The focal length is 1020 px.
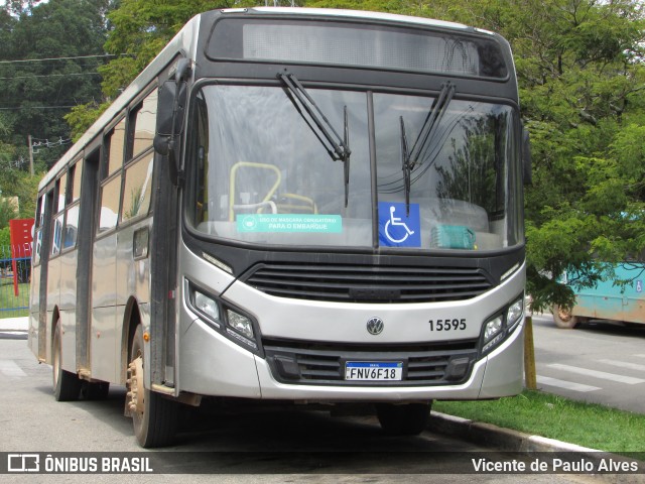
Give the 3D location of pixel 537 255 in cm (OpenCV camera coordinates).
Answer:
(231, 15, 1091)

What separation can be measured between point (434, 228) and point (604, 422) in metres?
3.23

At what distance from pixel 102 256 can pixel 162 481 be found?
3789 mm

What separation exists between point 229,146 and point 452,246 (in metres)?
1.78

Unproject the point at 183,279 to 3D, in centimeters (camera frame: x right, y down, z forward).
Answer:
(-100, 27, 731)

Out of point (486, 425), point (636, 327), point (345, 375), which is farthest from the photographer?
point (636, 327)

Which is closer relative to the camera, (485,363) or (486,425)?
(485,363)

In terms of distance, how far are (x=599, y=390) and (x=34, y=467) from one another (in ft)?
30.8

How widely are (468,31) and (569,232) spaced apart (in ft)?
10.7

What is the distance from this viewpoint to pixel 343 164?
24.1 feet

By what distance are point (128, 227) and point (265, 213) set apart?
2.38m

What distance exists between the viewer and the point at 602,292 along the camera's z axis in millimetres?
22719

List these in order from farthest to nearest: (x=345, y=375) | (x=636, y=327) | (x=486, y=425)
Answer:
1. (x=636, y=327)
2. (x=486, y=425)
3. (x=345, y=375)

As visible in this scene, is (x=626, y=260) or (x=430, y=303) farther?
(x=626, y=260)

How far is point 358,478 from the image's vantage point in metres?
7.31

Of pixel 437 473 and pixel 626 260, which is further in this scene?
pixel 626 260

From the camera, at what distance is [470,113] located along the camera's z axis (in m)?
7.86

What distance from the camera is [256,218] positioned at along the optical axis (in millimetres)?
7207

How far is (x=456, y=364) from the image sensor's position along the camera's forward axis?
24.1ft

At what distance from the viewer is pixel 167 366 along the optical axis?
7.70 metres

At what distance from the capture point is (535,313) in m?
12.7

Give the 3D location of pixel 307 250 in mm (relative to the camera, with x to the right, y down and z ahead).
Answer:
(-102, 60, 7078)

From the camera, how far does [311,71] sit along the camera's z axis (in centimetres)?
752
